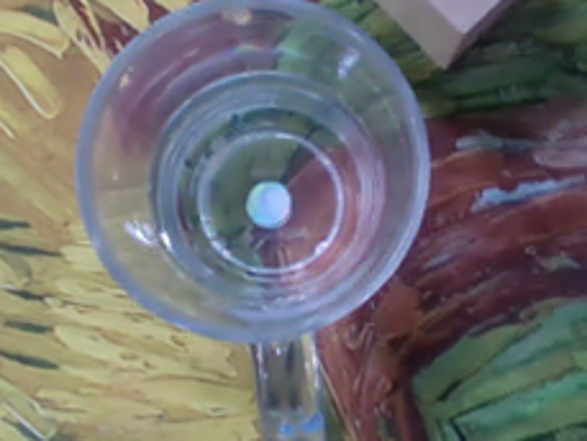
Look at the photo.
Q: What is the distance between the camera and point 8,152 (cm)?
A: around 43.0 centimetres
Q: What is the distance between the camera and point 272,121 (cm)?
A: around 40.5 centimetres
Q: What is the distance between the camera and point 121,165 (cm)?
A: around 32.6 centimetres
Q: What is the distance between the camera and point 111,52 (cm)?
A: around 42.8 centimetres
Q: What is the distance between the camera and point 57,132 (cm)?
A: around 43.0 centimetres
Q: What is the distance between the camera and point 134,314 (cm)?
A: around 42.5 centimetres
